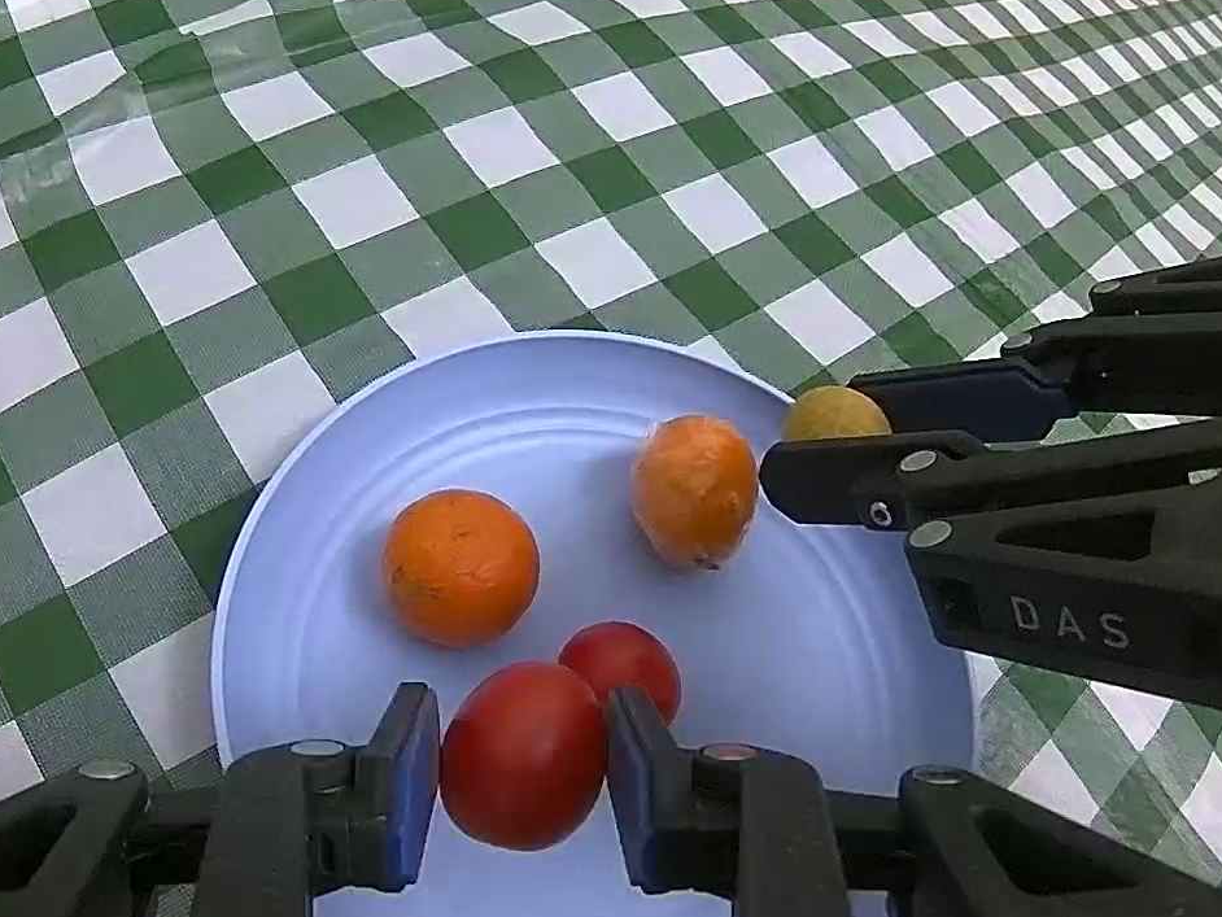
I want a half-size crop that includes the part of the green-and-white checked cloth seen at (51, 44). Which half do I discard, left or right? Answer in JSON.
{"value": "right"}
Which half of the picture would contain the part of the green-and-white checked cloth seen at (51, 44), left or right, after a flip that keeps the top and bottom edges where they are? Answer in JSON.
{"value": "right"}
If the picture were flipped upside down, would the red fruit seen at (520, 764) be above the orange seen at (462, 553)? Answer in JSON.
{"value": "yes"}
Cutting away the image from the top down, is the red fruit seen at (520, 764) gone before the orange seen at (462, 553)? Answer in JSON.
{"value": "no"}
